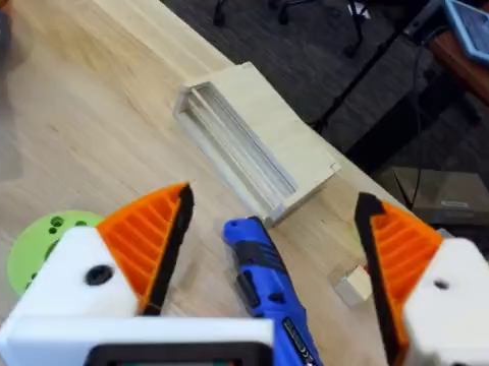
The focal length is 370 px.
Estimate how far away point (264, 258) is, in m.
0.366
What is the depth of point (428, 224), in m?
1.871
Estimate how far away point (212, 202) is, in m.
0.416
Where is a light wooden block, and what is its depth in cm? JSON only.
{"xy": [257, 137], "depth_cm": 42.1}
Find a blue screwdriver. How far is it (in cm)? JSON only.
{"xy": [262, 275], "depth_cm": 35.7}
